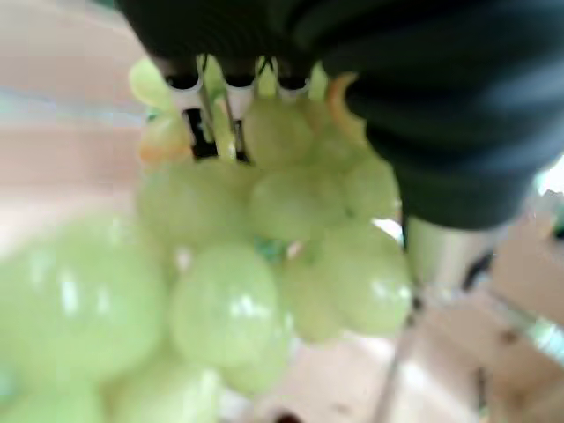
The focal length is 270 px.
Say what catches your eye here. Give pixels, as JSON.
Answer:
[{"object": "grapes", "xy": [265, 265]}]

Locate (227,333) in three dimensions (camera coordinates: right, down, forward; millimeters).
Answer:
(-16, 29, 74)

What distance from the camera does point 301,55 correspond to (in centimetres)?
7.6

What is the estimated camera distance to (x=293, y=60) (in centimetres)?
8.0

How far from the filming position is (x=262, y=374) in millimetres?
95

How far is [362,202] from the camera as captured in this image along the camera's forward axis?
0.296ft

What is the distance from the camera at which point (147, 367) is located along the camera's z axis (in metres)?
0.081

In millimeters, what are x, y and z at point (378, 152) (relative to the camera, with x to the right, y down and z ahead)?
(22, -18, 66)

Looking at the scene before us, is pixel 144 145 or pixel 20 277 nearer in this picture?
pixel 20 277

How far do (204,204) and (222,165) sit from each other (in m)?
0.016

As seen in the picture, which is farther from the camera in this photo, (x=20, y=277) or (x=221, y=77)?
(x=221, y=77)

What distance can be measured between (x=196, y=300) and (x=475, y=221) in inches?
2.88

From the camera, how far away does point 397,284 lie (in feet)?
0.269

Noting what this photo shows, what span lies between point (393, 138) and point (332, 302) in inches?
1.99

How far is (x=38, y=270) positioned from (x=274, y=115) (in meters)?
0.078

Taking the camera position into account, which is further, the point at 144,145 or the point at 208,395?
the point at 144,145

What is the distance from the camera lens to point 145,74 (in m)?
0.121

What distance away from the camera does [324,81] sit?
0.345ft
